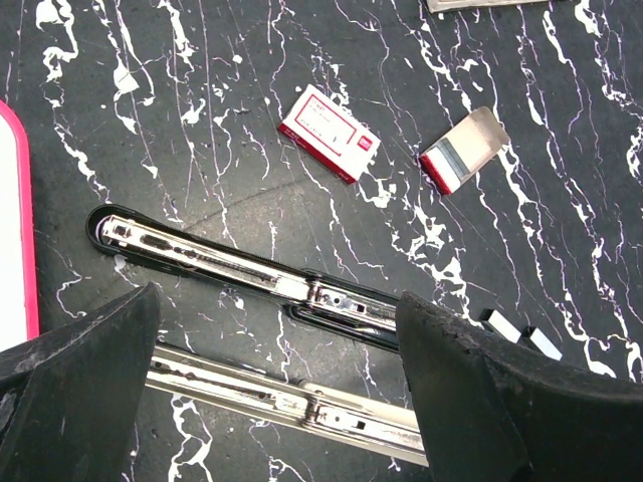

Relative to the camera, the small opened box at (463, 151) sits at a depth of 362 mm.
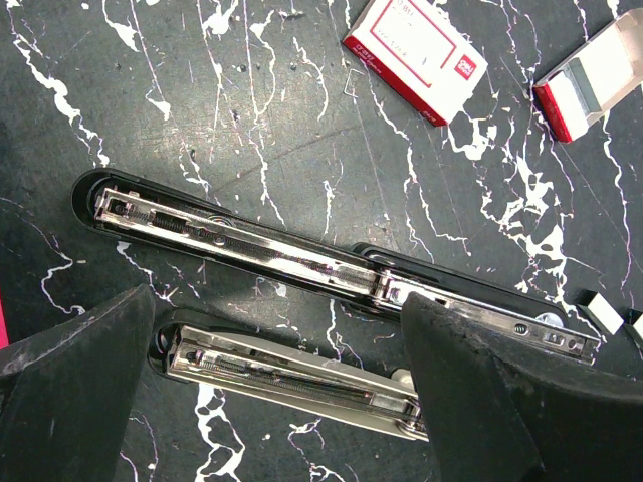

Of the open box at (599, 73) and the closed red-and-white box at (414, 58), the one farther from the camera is the open box.
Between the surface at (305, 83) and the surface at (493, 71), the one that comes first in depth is the surface at (305, 83).
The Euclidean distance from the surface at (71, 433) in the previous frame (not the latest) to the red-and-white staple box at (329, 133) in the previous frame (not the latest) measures 266 mm.
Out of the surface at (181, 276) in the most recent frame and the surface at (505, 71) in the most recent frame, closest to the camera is the surface at (181, 276) in the most recent frame.
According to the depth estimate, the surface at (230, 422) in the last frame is 224 mm from the camera.
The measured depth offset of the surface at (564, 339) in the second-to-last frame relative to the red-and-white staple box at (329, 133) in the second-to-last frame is 78 mm.
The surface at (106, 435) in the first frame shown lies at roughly 102 mm from the camera.
